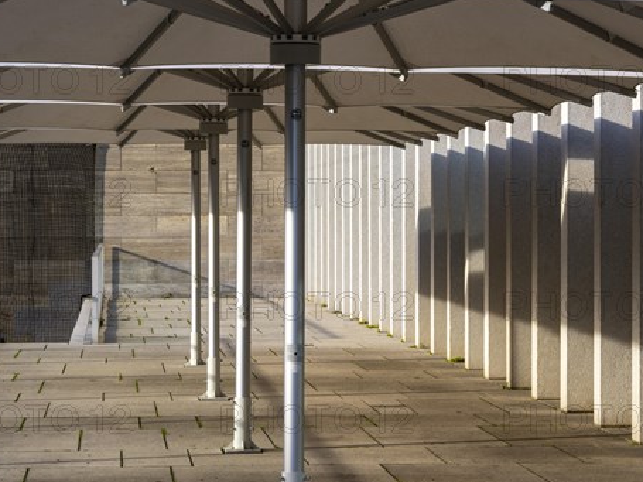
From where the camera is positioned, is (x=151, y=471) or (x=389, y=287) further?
(x=389, y=287)

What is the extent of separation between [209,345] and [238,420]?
3604mm

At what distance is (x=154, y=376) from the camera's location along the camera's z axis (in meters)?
18.3

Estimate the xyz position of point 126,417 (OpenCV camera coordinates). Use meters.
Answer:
(-1.82, 1.65, 14.63)

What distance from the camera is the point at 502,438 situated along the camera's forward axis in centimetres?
1334

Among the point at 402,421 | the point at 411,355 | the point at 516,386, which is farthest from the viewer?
the point at 411,355

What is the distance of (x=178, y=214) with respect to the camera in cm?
3757

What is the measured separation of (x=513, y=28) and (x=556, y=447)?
175 inches

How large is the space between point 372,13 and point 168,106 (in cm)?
641

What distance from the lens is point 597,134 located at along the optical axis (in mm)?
13961

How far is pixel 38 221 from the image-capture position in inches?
1577

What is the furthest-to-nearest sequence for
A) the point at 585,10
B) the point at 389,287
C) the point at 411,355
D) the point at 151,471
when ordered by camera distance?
the point at 389,287 → the point at 411,355 → the point at 151,471 → the point at 585,10

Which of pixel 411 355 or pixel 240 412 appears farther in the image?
pixel 411 355

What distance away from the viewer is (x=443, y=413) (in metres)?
15.2

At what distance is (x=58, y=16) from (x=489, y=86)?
177 inches

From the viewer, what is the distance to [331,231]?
3513cm

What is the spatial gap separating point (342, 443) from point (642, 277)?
285cm

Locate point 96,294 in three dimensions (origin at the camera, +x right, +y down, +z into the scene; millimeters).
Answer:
(-3746, 896, 26169)

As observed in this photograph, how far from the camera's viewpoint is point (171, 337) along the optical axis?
2466 centimetres

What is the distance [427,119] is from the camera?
16239 mm

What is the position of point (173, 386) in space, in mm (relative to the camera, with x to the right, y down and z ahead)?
(-1635, 1604, 17266)

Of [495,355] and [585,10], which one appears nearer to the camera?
[585,10]

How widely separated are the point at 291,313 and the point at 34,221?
32.1 m
